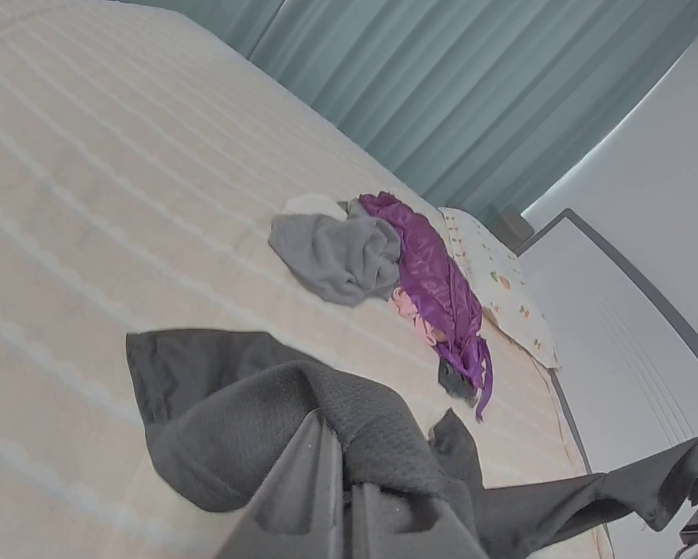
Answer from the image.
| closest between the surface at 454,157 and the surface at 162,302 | The surface at 162,302 |
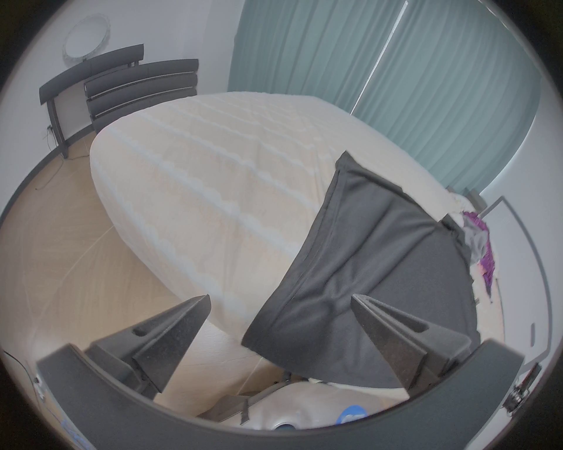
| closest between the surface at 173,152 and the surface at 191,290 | The surface at 191,290 |
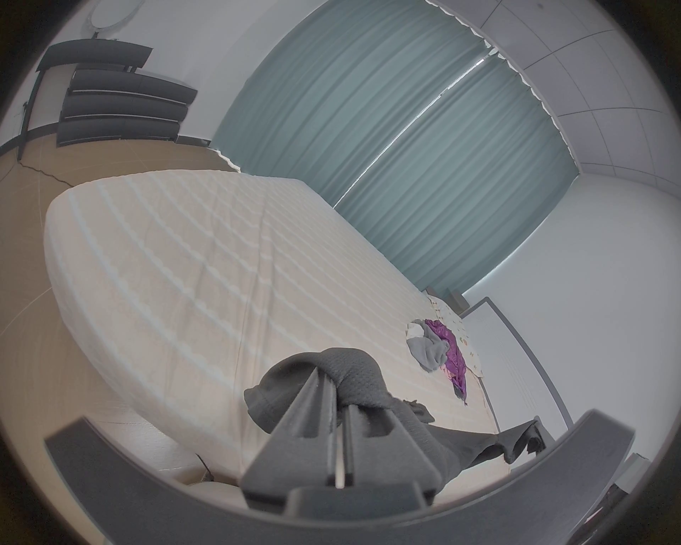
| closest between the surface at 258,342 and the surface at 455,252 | The surface at 258,342 |
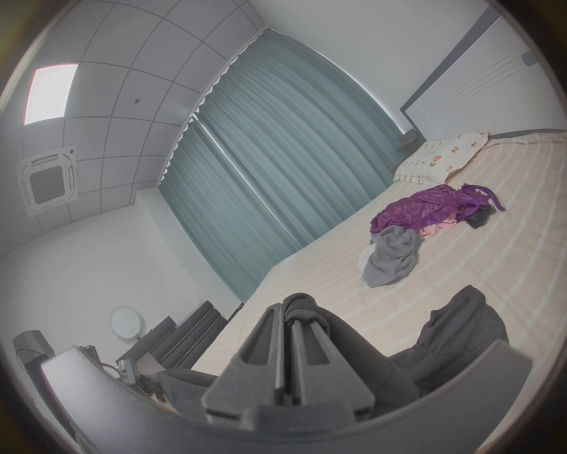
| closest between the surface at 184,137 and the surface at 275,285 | The surface at 275,285 |
